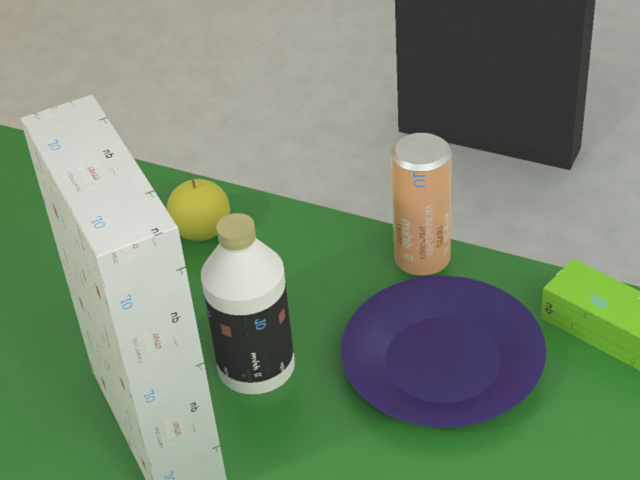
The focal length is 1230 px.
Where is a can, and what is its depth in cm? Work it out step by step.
Location: (421, 203)
Edges: (393, 204), (450, 204)
Size in pixels = 450 - 393 = 57 px
Real size ~ 5.1 cm
Depth = focal length * real size / size in pixels = 1230 * 5.1 / 57 = 110.1 cm
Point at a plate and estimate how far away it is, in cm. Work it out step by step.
Location: (443, 351)
Edges: (341, 351), (545, 351)
Size in pixels = 545 - 341 = 204 px
Real size ~ 17.4 cm
Depth = focal length * real size / size in pixels = 1230 * 17.4 / 204 = 104.9 cm
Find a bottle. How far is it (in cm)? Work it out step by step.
Location: (247, 309)
Edges: (207, 310), (286, 296)
Size in pixels = sqrt((286 - 207)**2 + (310 - 296)**2) = 80 px
Real size ~ 6.5 cm
Depth = focal length * real size / size in pixels = 1230 * 6.5 / 80 = 99.9 cm
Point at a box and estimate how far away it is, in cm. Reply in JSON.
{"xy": [127, 290], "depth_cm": 80.9}
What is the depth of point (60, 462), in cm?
101.3
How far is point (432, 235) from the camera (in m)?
1.11
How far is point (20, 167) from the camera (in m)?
1.31
